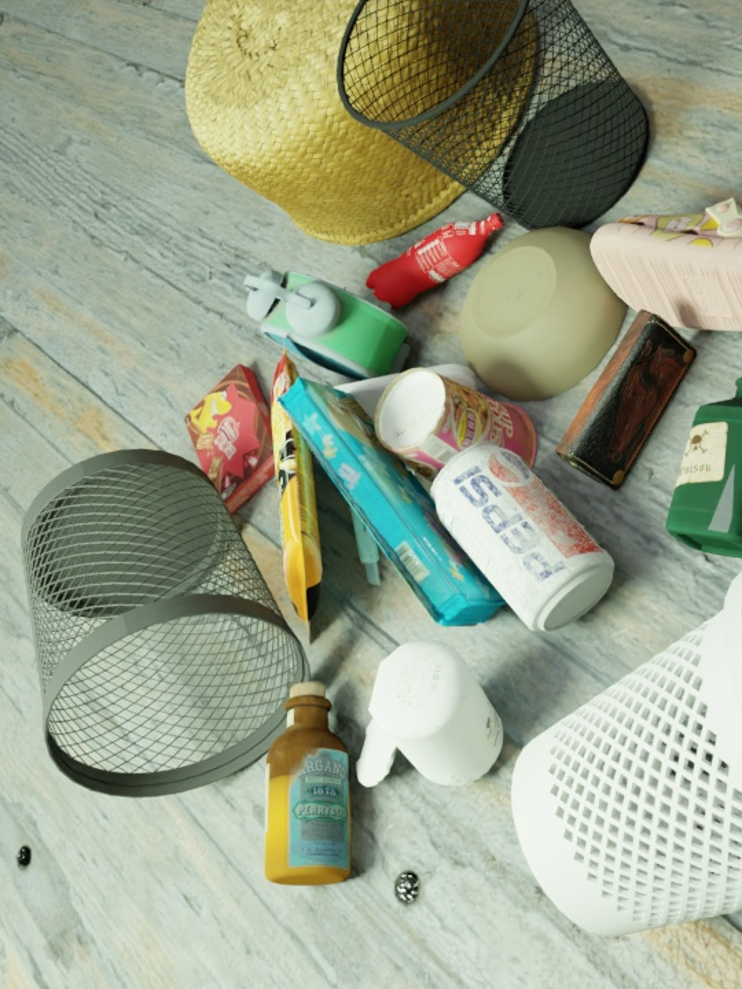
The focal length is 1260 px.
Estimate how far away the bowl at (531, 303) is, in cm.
103.5
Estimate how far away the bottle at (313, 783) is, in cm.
101.0
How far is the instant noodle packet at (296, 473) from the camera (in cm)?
108.6
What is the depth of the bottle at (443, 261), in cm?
113.0
